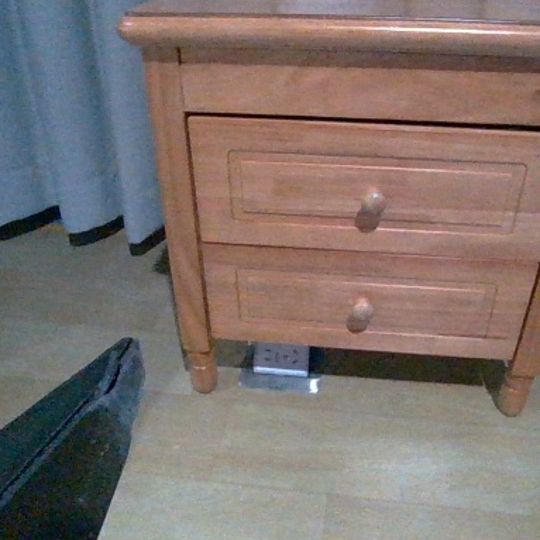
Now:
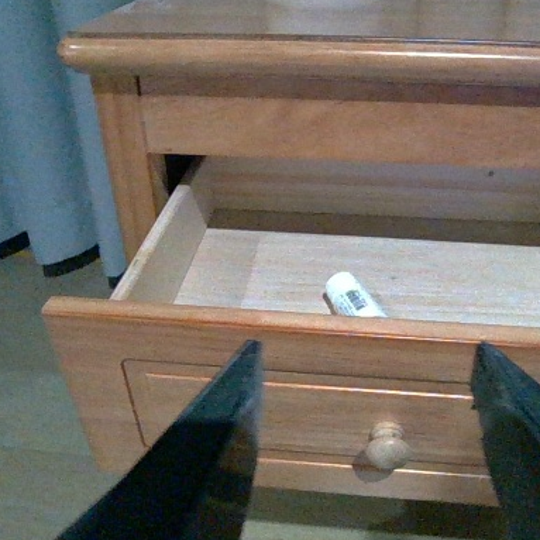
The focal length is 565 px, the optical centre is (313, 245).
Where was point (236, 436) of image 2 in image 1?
on the gripper
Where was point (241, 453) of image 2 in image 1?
on the gripper
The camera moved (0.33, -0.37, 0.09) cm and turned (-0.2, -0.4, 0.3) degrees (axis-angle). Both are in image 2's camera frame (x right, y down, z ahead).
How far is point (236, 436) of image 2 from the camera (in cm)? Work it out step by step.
In image 1: it moves with the camera, so can't triangulate
Depth by eye ≈ 7.9 cm
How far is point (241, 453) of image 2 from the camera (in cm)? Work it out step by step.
In image 1: it moves with the camera, so can't triangulate
Depth by eye ≈ 8.3 cm
